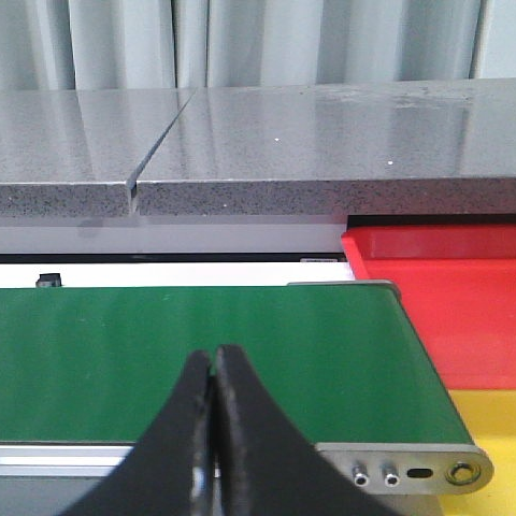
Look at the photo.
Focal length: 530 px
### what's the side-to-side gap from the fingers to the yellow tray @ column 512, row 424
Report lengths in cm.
right 18.4

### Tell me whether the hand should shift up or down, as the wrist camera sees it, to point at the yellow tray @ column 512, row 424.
down

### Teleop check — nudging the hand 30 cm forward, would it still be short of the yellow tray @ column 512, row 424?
No

